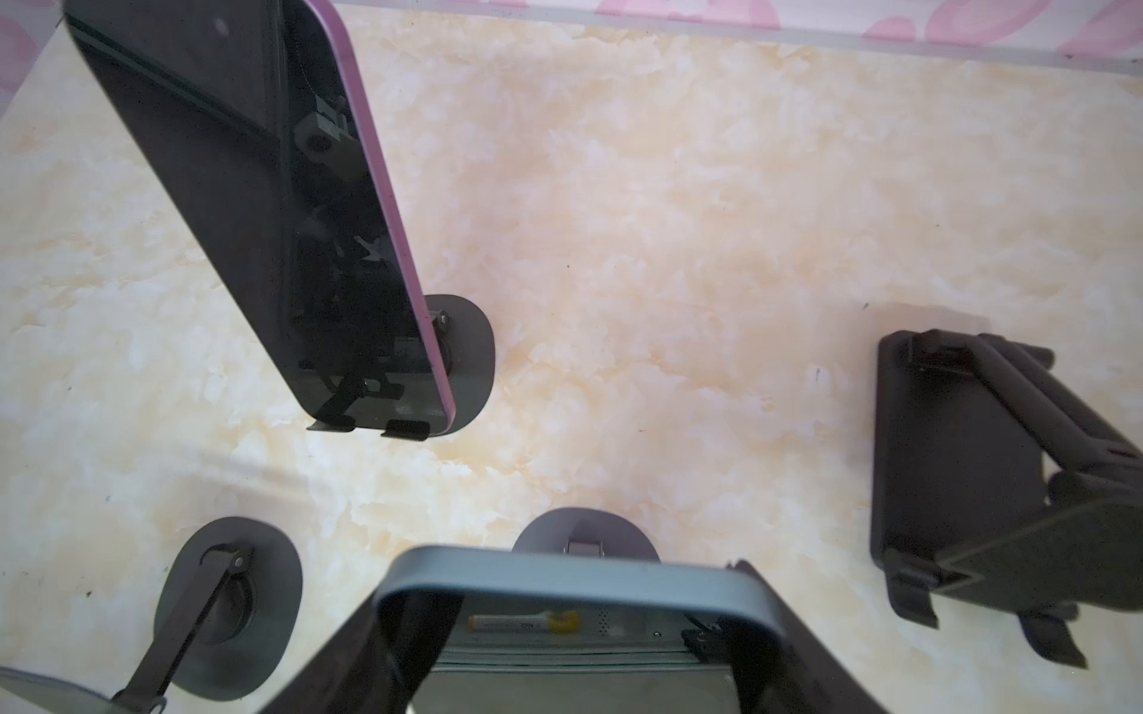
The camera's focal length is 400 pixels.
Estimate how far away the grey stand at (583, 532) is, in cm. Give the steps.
Real size ≈ 6.4 cm
Edges: (525, 528), (647, 537)
Size in the image = √((647 - 525)² + (537 - 528)²) = 122 px
Distance from the camera = focal length · real size / size in the image = 400 · 6.4 / 122 = 21.0 cm
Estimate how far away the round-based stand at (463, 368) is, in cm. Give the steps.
Real size ≈ 7.4 cm
Edges: (458, 296), (468, 423)
Size in the image = √((468 - 458)² + (423 - 296)²) = 127 px
Distance from the camera = focal length · real size / size in the image = 400 · 7.4 / 127 = 23.3 cm
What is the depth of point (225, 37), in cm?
9.4
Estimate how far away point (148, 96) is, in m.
0.105
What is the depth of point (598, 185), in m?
0.259
